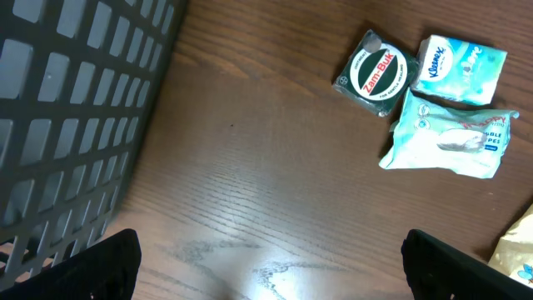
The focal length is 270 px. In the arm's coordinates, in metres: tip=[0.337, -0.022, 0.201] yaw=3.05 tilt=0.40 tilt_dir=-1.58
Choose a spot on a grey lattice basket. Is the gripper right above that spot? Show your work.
Grey lattice basket: pixel (86, 47)
Going straight down, the gripper lands at: (274, 169)
Offset right in the image ≈ -0.108 m
Offset up in the image ≈ 0.089 m
Image right, in the arm's axes = (cos(yaw), sin(yaw)) = (cos(3.05), sin(3.05)) = (-0.996, 0.091)
Image up, in the arm's axes = (-sin(yaw), cos(yaw)) = (-0.091, -0.996)
Move = offset right · image right + offset up · image up = -0.108 · (-0.996, 0.091) + 0.089 · (-0.091, -0.996) = (0.099, -0.098) m
New position = tip + move = (0.337, -0.022) + (0.099, -0.098) = (0.436, -0.120) m
Distance to move = √(0.099² + (-0.098)²) = 0.139 m
Lined up (within 0.02 m)? 0.139 ≥ 0.02, so no
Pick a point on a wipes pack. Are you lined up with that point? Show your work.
Wipes pack: pixel (450, 138)
Going straight down, the gripper lands at: (274, 169)
Offset right in the image ≈ 0.170 m
Offset up in the image ≈ 0.038 m
Image right, in the arm's axes = (cos(yaw), sin(yaw)) = (cos(3.05), sin(3.05)) = (-0.996, 0.091)
Image up, in the arm's axes = (-sin(yaw), cos(yaw)) = (-0.091, -0.996)
Move = offset right · image right + offset up · image up = 0.170 · (-0.996, 0.091) + 0.038 · (-0.091, -0.996) = (-0.173, -0.022) m
New position = tip + move = (0.337, -0.022) + (-0.173, -0.022) = (0.164, -0.044) m
Distance to move = √((-0.173)² + (-0.022)²) = 0.174 m
Lined up (within 0.02 m)? 0.174 ≥ 0.02, so no
